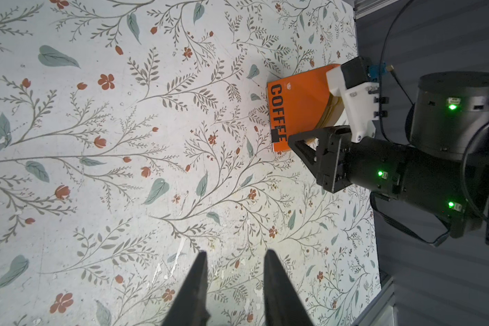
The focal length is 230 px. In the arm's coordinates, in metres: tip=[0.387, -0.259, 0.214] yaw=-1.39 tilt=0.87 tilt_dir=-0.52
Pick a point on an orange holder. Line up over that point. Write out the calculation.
Orange holder: at (298, 103)
Where the gripper would land: (119, 206)
Gap right in the picture ≈ 0.221 m
Gap up in the picture ≈ 0.127 m
Picture right, in the arm's axes = (cos(yaw), sin(yaw)) = (cos(-1.39), sin(-1.39)) = (0.180, -0.984)
Picture up, in the arm's axes = (-sin(yaw), cos(yaw)) = (0.984, 0.180)
Move = gap right × picture right + gap up × picture up = 0.221 × (0.180, -0.984) + 0.127 × (0.984, 0.180) = (0.165, -0.195) m
Goal = tip + move = (0.387, -0.259) + (0.165, -0.195) = (0.552, -0.454) m
Distance to move = √(0.165² + (-0.195)²) = 0.255 m
Already lined up (within 0.02 m)? 0.255 ≥ 0.02, so no
